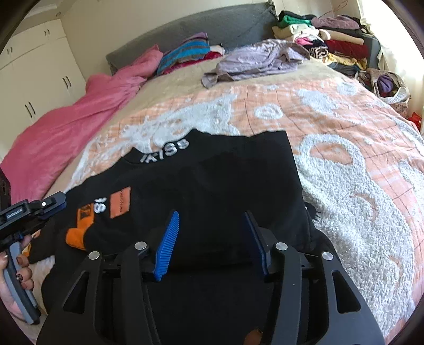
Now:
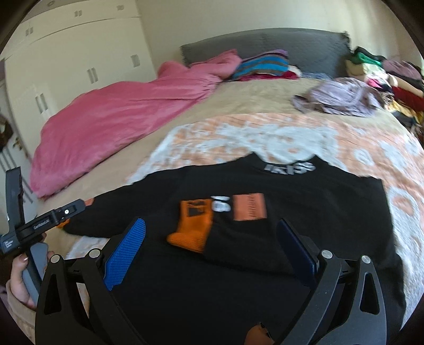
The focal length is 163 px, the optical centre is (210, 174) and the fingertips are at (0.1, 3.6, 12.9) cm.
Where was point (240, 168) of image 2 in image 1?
[122, 167]
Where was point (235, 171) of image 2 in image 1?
[119, 171]
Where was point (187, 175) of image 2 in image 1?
[86, 187]
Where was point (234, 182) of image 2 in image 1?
[118, 181]
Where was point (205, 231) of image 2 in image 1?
[85, 231]
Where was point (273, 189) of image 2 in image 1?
[141, 180]
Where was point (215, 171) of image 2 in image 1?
[104, 176]
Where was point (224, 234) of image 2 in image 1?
[98, 231]
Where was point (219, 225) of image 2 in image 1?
[96, 224]
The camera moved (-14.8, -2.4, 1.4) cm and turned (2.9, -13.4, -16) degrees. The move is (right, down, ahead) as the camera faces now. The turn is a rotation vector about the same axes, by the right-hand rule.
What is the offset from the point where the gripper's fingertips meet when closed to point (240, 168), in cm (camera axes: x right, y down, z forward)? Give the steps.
Same point in image 1: (122, 167)
Lens distortion: too large to triangulate
Depth ≈ 29.3 cm
Right of the camera = (x - centre x) * depth / focal length = (240 - 210) * 29.3 / 163 = 5.4 cm
Down from the camera = (y - centre y) * depth / focal length = (168 - 174) * 29.3 / 163 = -1.1 cm
From the fingertips = (right, down, depth) - fingertips = (5.4, -1.1, 29.3) - (0.1, 3.6, 12.9) = (5.3, -4.7, 16.4) cm
Between the fingers? no
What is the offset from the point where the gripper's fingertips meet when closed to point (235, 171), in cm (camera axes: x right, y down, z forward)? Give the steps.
Same point in image 1: (119, 171)
Lens distortion: too large to triangulate
Depth ≈ 29.1 cm
Right of the camera = (x - centre x) * depth / focal length = (235 - 210) * 29.1 / 163 = 4.5 cm
Down from the camera = (y - centre y) * depth / focal length = (171 - 174) * 29.1 / 163 = -0.5 cm
From the fingertips = (right, down, depth) - fingertips = (4.5, -0.5, 29.1) - (0.1, 3.6, 12.9) = (4.4, -4.1, 16.2) cm
Between the fingers? no
